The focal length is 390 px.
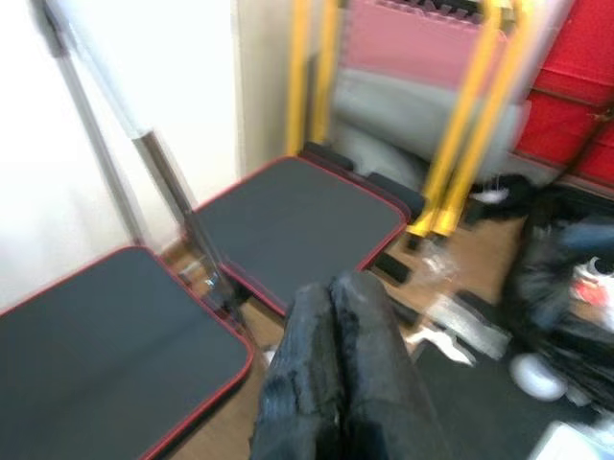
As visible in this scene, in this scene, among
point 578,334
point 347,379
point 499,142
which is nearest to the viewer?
point 347,379

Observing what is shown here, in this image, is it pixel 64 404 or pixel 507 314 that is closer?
pixel 64 404

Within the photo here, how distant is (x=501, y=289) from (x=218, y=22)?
992mm

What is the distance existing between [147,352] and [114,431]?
0.295 ft

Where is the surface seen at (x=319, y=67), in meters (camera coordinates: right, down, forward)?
(0.022, -0.485, 1.160)

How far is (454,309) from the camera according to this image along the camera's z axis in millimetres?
1026

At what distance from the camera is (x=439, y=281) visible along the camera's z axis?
1100 mm

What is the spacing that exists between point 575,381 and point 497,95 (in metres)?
0.706

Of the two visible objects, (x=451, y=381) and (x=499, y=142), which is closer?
(x=451, y=381)

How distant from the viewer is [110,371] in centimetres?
44.6

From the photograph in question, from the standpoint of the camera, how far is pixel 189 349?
0.468m

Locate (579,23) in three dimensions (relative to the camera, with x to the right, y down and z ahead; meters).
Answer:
(0.704, -0.542, 1.019)

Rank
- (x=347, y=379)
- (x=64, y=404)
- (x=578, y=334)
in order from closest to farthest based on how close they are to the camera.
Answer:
(x=347, y=379) → (x=64, y=404) → (x=578, y=334)

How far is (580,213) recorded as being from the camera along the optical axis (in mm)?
997

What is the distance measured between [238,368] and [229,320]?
0.069 meters

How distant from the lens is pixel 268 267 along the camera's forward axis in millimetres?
565

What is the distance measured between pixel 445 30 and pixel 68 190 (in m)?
1.120

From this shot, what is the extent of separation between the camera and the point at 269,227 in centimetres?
62.9

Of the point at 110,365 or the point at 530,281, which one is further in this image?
the point at 530,281

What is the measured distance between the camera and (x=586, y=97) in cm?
109.1

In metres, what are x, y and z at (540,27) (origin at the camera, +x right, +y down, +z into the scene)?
(0.636, -0.563, 1.076)

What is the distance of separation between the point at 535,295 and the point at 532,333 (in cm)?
8.2

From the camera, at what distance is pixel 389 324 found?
0.249 ft
